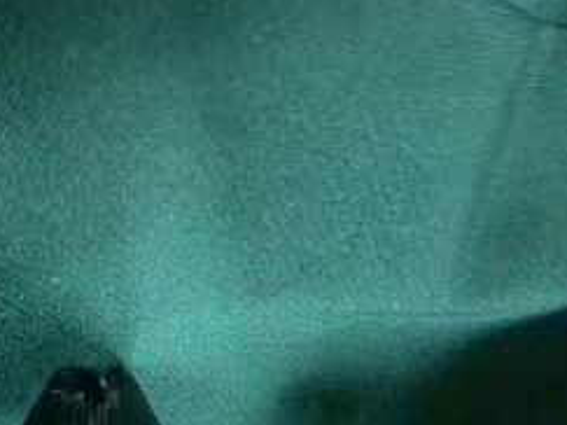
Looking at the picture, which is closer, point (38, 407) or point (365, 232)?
point (38, 407)

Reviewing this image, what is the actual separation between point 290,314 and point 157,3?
0.164ft

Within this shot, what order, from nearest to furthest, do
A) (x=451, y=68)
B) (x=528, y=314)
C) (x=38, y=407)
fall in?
(x=38, y=407) → (x=451, y=68) → (x=528, y=314)

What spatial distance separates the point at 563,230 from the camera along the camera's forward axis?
120mm

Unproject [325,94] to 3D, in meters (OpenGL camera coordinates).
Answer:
(0.005, 0.015, -0.098)

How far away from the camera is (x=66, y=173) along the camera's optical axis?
9.2 centimetres

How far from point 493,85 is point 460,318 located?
3.7 centimetres

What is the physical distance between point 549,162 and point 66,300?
68mm

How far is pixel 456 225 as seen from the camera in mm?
113

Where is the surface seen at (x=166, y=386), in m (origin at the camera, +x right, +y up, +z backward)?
(-0.017, -0.026, -0.113)

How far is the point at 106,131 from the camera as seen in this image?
0.09m

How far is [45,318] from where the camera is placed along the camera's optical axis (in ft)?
0.33

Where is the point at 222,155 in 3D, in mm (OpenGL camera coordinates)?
(-8, 7, -98)

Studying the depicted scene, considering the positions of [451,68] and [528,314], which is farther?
[528,314]

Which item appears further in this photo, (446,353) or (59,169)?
(446,353)

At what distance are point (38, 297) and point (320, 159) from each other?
42 mm

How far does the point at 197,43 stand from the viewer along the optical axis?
9.0 cm

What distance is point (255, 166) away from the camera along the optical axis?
0.10 m

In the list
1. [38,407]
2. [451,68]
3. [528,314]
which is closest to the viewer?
[38,407]

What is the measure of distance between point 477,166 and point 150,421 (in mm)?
57

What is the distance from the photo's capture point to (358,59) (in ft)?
0.32

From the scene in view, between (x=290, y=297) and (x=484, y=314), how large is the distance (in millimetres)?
30

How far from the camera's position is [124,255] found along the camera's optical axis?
0.10m
